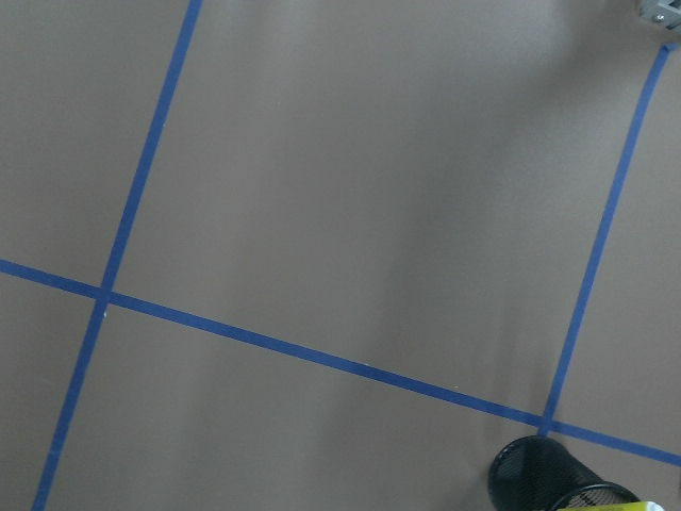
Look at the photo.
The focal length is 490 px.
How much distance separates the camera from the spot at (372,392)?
Approx. 0.43 m.
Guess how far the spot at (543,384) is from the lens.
Approx. 0.44 m.
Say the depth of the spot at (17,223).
Approx. 0.40 m.
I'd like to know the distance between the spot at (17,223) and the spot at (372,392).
Approx. 0.33 m.
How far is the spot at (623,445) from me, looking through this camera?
Approx. 0.45 m.
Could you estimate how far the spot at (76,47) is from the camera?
Approx. 0.40 m.
